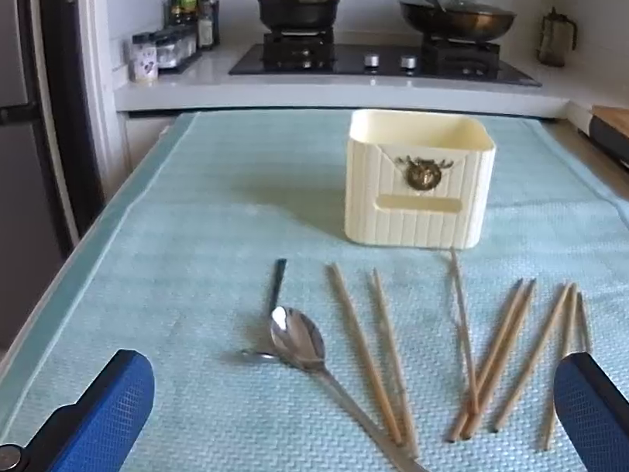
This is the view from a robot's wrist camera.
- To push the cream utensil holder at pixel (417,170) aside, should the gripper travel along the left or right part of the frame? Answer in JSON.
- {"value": "right"}
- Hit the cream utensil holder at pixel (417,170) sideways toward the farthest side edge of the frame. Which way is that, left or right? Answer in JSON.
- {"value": "left"}
